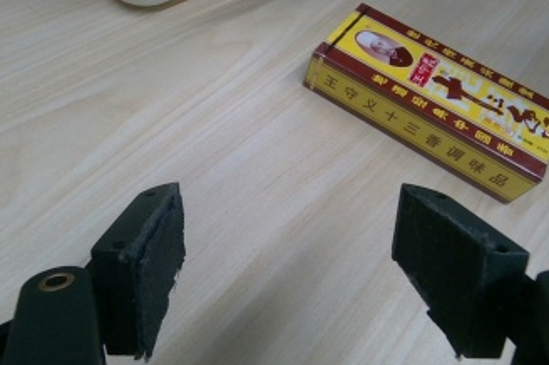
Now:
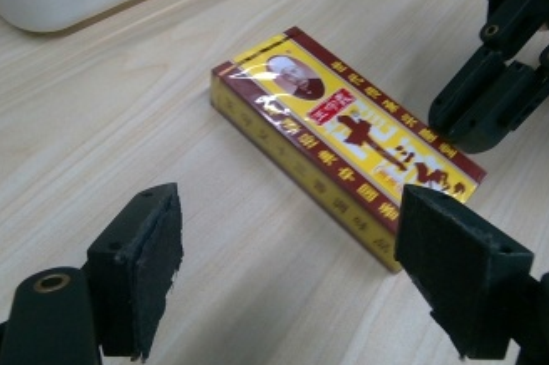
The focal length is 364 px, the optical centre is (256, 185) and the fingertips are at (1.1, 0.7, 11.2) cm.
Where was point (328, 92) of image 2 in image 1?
[416, 58]
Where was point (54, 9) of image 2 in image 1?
out of view
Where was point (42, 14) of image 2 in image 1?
out of view
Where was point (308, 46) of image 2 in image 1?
[381, 19]
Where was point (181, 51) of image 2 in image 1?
[263, 30]
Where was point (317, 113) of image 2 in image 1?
[415, 77]
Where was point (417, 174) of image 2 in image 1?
[513, 116]
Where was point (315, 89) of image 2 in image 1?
[404, 57]
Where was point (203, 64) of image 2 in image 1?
[284, 43]
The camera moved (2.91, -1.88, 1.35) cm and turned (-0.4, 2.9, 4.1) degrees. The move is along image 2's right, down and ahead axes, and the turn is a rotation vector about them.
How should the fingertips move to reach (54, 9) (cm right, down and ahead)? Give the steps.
Match in image 1: out of view, so can't triangulate
Depth by eye ≈ 17.8 cm
Right of the camera ≈ -10.0 cm
Down from the camera ≈ -8.7 cm
Offset = (right, down, depth) - fingertips = (-10.0, -8.7, 17.8) - (1.1, 0.7, 11.2) = (-11.1, -9.4, 6.6) cm
If I closed now, would that point be between the fingertips? no
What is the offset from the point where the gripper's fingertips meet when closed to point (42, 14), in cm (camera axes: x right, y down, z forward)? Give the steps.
Match in image 1: out of view, so can't triangulate
Depth by eye ≈ 17.8 cm
Right of the camera ≈ -10.6 cm
Down from the camera ≈ -8.5 cm
Offset = (right, down, depth) - fingertips = (-10.6, -8.5, 17.8) - (1.1, 0.7, 11.2) = (-11.7, -9.2, 6.6) cm
If I closed now, would that point be between the fingertips? no
